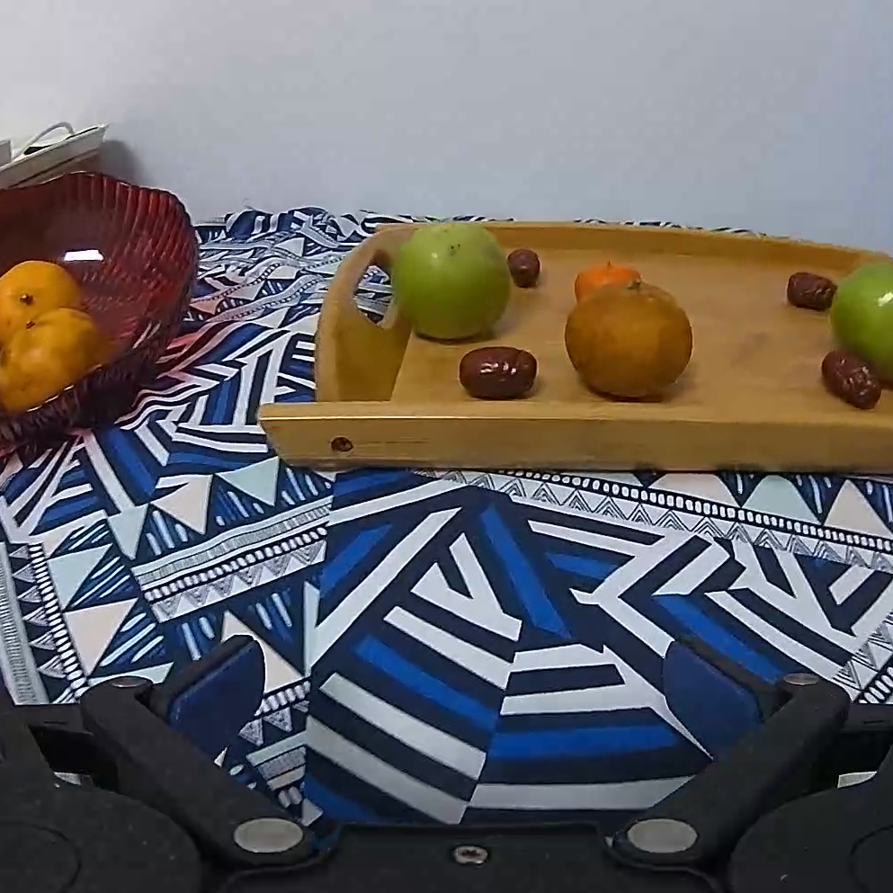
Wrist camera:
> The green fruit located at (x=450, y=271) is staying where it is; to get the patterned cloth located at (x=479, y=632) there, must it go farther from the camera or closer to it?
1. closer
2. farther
2
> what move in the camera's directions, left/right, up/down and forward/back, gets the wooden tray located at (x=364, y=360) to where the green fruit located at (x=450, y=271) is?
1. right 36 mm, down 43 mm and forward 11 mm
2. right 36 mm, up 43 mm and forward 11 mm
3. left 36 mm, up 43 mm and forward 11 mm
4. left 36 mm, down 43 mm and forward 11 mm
2
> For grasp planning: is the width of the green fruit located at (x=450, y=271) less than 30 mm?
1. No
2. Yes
1
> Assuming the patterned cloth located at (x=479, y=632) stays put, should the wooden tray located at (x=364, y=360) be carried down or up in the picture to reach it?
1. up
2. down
2
